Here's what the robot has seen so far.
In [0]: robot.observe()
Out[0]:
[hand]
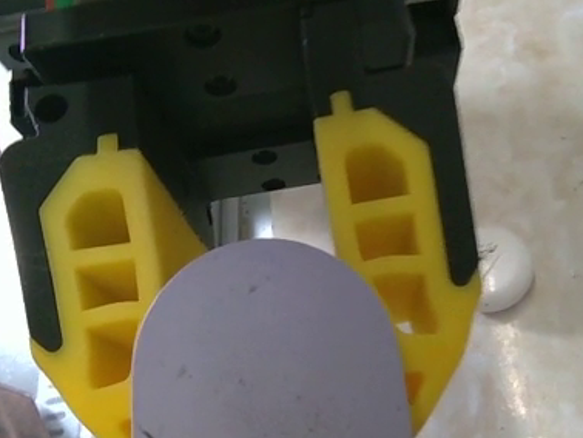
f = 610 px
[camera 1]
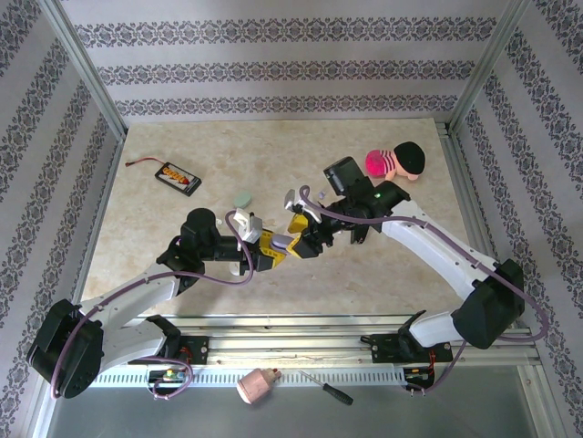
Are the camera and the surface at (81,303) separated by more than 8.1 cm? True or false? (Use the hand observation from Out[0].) True.
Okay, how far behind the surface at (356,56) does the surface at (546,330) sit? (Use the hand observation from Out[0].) About 19.8 cm.
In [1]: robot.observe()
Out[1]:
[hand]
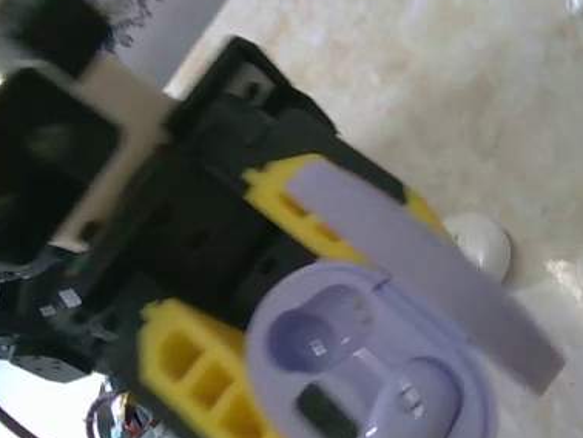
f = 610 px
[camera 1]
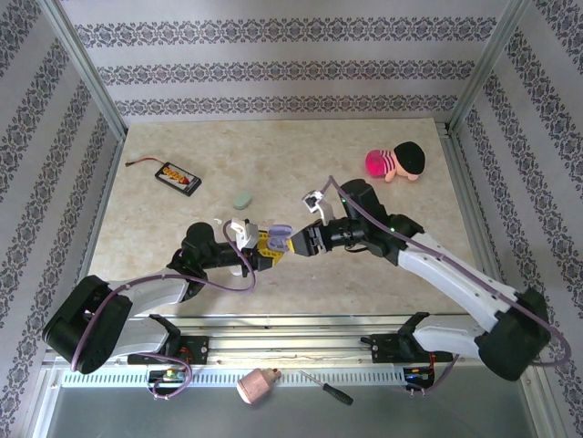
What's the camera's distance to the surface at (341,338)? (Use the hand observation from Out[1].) About 13.2 cm.
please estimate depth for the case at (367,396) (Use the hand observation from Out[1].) About 11.9 cm.
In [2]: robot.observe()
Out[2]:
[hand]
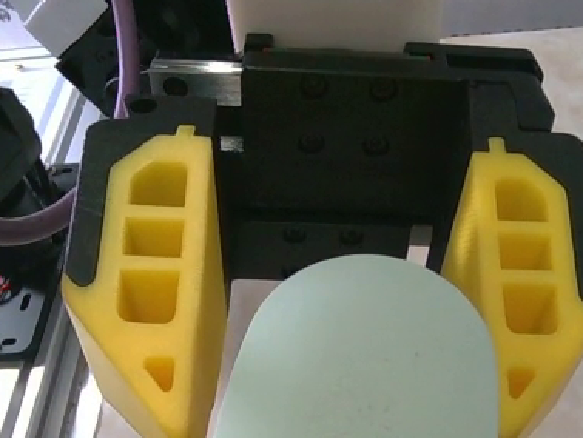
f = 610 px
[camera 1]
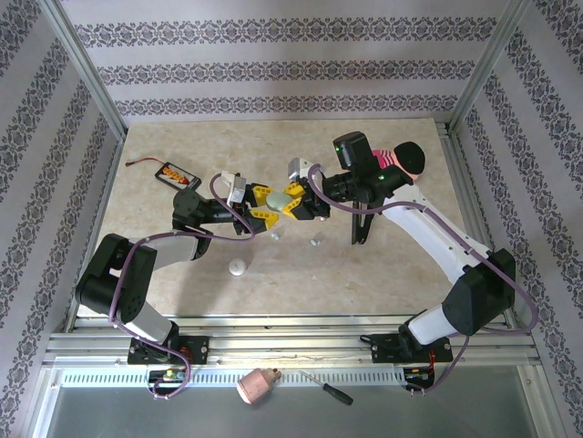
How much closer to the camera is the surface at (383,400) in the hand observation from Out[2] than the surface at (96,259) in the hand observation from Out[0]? 2.6 cm.
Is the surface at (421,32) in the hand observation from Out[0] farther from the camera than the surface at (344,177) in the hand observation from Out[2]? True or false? False.
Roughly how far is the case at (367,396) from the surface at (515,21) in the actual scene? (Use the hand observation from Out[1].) About 32.5 cm.
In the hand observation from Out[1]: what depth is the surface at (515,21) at About 37.6 cm.
